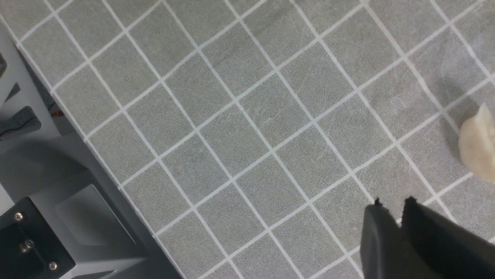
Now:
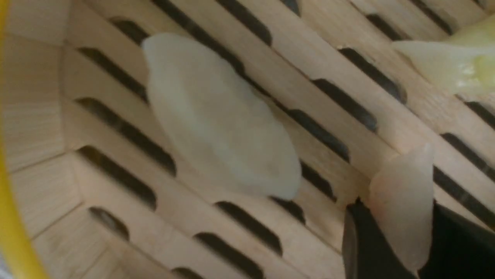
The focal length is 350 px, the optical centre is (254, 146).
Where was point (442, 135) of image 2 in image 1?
out of view
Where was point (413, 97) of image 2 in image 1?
out of view
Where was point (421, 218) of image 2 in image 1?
on the gripper
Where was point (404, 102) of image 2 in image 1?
out of view
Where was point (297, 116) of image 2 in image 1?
out of view
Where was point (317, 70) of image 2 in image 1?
out of view
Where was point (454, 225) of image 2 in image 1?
on the gripper
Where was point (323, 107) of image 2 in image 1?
out of view
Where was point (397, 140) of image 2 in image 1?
out of view
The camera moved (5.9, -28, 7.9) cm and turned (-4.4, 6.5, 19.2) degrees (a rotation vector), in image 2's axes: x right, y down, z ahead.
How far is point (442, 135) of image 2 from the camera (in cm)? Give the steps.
Same point in image 1: out of view, so can't triangulate
Depth ≈ 12.9 cm
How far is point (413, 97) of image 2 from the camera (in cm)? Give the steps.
Same point in image 1: out of view, so can't triangulate
Depth ≈ 12.7 cm
